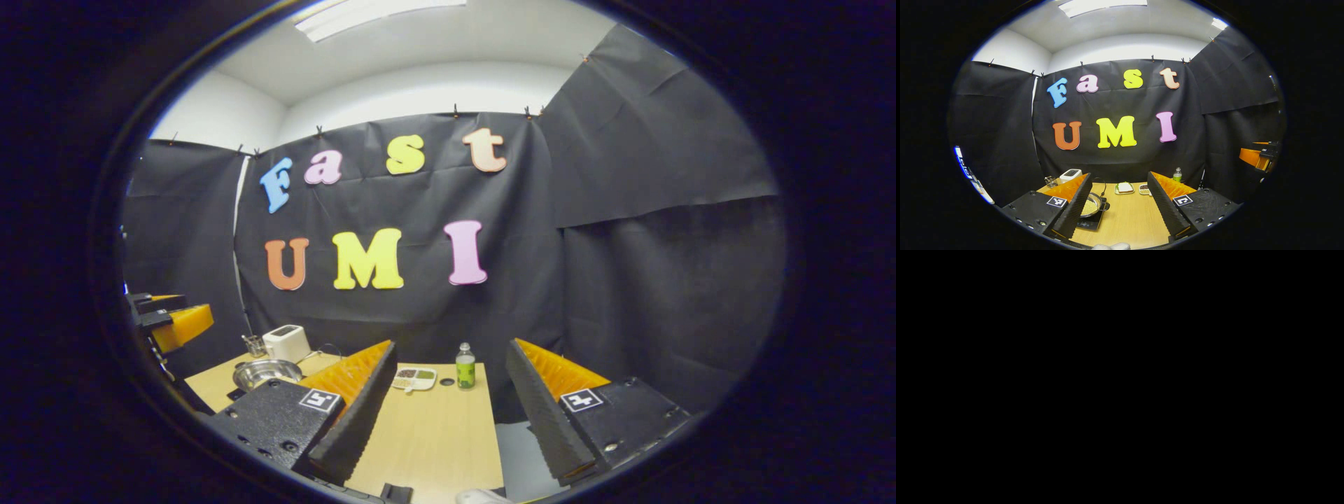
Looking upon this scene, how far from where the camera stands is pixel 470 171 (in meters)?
0.986

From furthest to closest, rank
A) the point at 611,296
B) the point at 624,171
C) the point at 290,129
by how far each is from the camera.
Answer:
the point at 290,129 → the point at 611,296 → the point at 624,171

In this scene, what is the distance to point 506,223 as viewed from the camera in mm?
973

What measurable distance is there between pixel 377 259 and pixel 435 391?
69.3 centimetres

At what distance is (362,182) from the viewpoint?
1.014 m

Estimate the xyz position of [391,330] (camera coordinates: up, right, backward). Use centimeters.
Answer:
(-39.1, -27.3, -99.4)

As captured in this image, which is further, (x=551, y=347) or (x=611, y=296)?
(x=551, y=347)

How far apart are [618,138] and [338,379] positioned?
89.5cm

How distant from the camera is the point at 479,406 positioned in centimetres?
53.6

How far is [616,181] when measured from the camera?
0.554 metres

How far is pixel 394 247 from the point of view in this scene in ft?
3.328

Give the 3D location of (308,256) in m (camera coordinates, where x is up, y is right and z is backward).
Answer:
(0.004, -0.728, -1.003)

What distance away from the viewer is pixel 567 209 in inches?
33.69

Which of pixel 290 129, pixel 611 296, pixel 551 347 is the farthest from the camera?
pixel 290 129

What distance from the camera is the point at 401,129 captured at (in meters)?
1.011

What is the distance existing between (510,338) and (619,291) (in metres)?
0.544

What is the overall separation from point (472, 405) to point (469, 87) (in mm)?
1751

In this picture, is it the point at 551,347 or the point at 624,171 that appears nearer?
the point at 624,171

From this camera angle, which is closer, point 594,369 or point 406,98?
point 594,369

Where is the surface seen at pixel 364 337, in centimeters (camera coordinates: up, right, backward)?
(-44.5, -42.1, -99.0)

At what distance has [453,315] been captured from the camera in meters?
0.983

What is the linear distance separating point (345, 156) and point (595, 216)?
1233 mm

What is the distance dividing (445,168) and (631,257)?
88.8 cm
